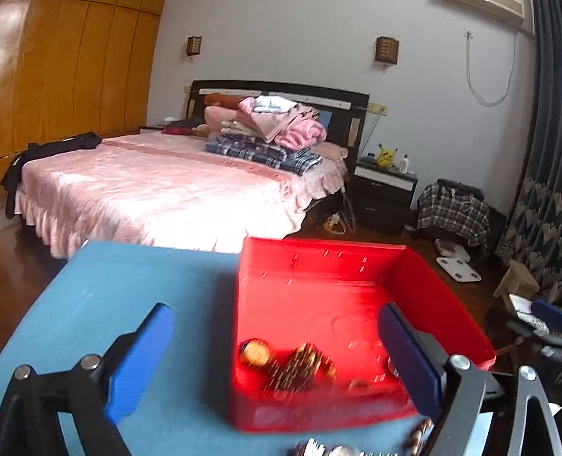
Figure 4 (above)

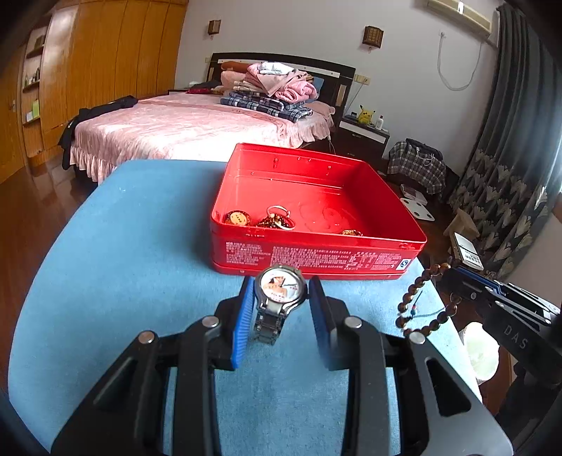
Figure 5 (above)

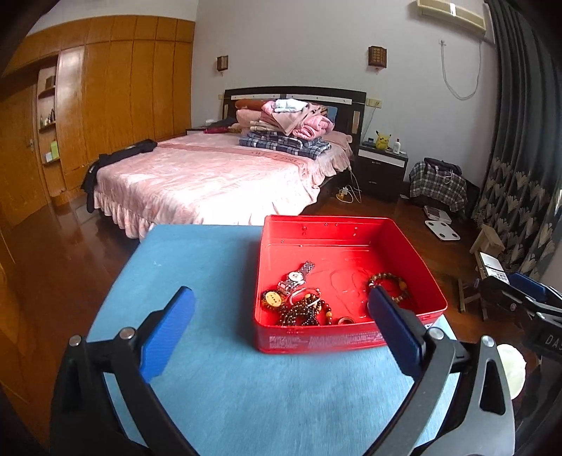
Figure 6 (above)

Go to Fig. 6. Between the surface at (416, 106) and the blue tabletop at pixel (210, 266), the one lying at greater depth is the surface at (416, 106).
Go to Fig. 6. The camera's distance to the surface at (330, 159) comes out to 1.59 metres.
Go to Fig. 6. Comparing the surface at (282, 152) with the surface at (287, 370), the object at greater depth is the surface at (282, 152).
